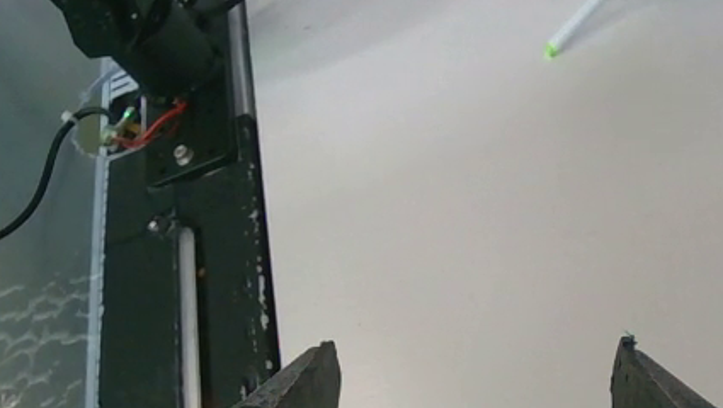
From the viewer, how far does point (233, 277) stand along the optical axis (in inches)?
19.34

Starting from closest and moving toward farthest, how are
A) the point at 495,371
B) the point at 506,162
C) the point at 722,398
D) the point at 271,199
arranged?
the point at 722,398
the point at 495,371
the point at 506,162
the point at 271,199

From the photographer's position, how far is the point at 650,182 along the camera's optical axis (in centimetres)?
40.2

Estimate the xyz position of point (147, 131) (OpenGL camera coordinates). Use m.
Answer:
(-0.155, 0.051, -0.585)

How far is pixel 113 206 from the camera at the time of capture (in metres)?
0.570

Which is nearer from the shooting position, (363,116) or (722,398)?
(722,398)

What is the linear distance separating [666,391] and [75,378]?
459 millimetres

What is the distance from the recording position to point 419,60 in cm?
52.9

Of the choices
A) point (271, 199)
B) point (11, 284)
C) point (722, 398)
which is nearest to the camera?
point (722, 398)

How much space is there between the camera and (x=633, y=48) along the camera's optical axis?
0.457 m

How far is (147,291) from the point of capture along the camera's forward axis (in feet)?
1.675

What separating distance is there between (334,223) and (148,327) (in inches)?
5.39

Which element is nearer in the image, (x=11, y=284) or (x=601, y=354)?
(x=601, y=354)

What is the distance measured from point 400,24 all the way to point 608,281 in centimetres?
26.5

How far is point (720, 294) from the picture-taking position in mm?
350

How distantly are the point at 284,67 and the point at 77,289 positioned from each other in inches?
8.57

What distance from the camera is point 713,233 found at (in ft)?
1.212

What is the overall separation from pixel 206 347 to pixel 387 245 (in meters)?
0.129

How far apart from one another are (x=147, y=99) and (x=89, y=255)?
0.430ft

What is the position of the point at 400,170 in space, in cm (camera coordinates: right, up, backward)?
(2.7, 2.1, -48.2)

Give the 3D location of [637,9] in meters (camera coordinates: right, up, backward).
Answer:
(0.181, 0.128, -0.473)

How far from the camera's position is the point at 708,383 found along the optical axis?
330 millimetres

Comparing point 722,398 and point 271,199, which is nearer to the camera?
point 722,398
